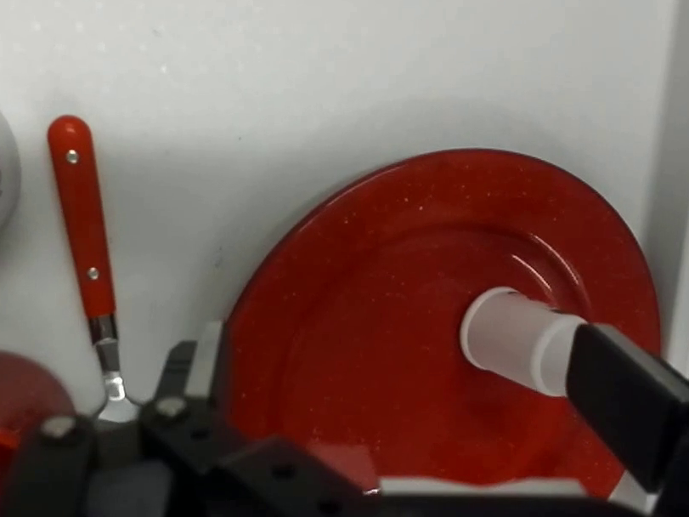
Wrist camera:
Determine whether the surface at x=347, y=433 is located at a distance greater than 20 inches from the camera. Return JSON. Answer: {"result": false}
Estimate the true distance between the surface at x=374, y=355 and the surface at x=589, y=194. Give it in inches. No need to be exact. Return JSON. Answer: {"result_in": 5}
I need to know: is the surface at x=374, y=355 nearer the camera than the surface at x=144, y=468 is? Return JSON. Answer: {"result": false}
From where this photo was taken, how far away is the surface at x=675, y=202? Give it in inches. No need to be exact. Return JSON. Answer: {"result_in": 14}
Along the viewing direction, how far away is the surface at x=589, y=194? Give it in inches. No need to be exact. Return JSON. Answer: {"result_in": 13}
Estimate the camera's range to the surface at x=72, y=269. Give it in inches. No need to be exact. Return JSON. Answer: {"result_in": 11}
